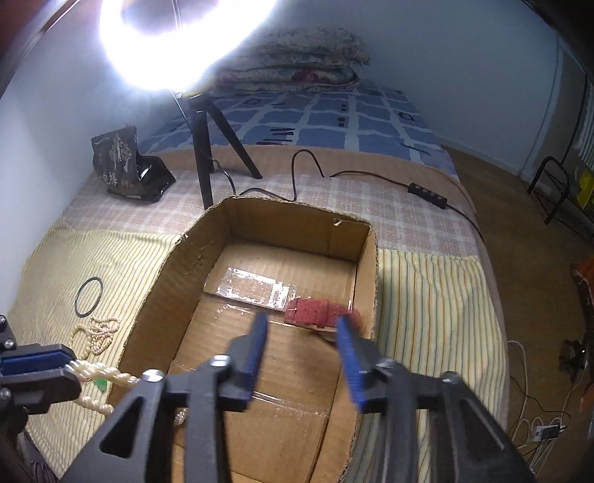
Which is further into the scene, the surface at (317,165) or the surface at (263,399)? the surface at (317,165)
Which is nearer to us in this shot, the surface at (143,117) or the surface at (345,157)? the surface at (345,157)
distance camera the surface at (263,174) 0.370 meters
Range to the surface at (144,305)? 0.157 meters
